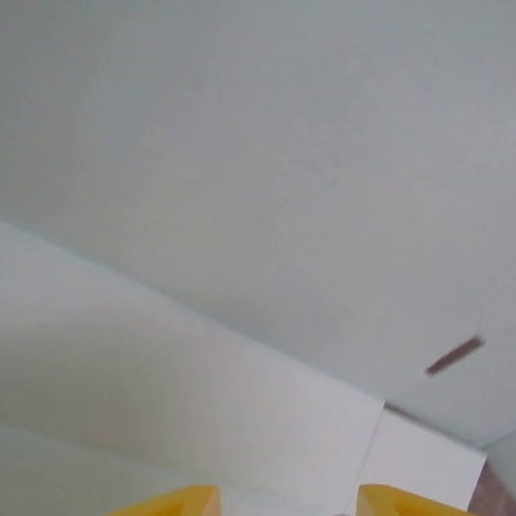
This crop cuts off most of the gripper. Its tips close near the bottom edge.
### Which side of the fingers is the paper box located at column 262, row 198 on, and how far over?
left 0.6 cm

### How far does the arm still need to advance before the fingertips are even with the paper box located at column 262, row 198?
about 5.1 cm

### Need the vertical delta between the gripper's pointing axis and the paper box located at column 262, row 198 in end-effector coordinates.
up 4.5 cm

